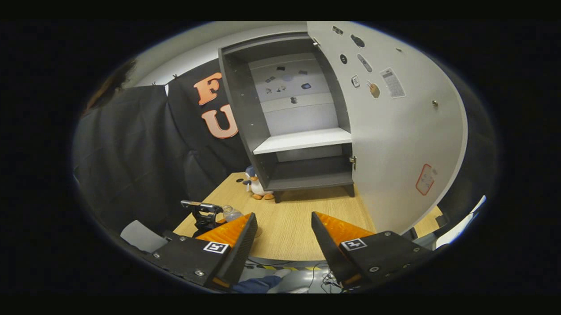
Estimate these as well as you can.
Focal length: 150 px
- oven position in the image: Not in the image.
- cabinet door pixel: (395, 144)
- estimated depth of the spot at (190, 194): 98.1 cm.
